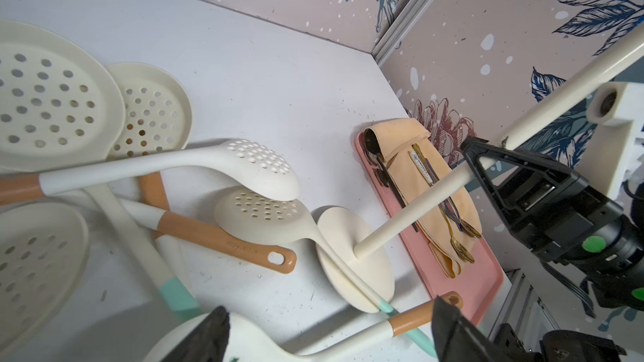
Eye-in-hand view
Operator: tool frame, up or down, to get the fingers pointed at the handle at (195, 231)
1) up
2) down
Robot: 2
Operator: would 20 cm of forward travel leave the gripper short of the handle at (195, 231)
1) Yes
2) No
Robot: 2
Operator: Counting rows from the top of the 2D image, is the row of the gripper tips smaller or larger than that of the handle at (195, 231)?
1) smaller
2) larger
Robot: 2
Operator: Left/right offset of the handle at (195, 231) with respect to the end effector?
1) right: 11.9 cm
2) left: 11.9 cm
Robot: 2
